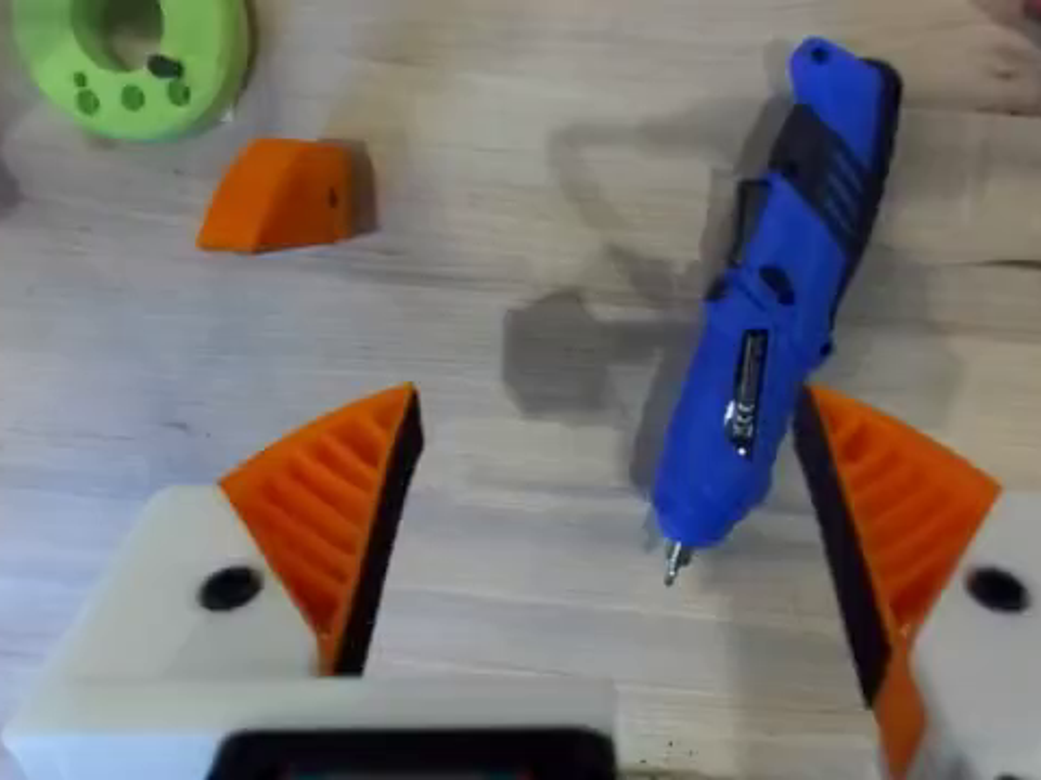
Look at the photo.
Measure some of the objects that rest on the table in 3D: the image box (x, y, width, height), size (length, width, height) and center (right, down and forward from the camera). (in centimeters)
- orange plastic part: [197, 139, 159, 114]; [3.8, 2.5, 8.7]; [-8.3, -7.4, 30.6] cm

